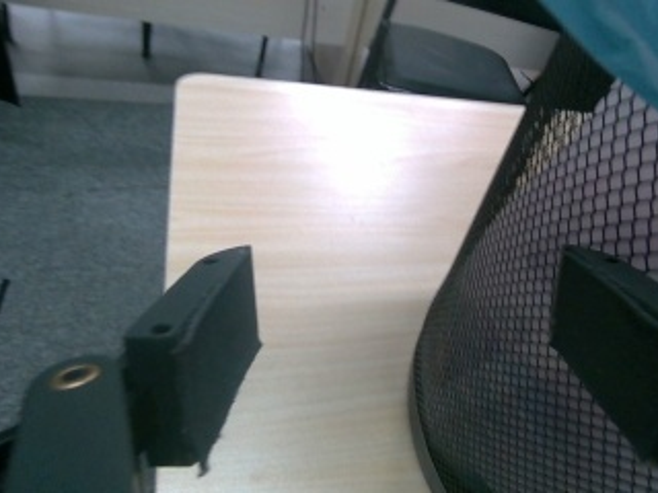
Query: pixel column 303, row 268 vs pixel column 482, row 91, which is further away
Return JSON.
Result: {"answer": "pixel column 482, row 91"}
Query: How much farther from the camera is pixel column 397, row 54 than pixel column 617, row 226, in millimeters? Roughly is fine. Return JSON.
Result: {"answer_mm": 994}
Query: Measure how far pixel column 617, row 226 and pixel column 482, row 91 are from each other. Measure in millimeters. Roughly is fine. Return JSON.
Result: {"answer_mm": 1068}
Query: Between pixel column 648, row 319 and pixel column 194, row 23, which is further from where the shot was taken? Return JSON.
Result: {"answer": "pixel column 194, row 23"}
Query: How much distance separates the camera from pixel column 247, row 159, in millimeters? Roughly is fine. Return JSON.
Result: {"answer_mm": 333}
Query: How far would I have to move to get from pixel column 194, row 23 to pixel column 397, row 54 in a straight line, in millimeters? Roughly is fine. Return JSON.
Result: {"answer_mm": 675}
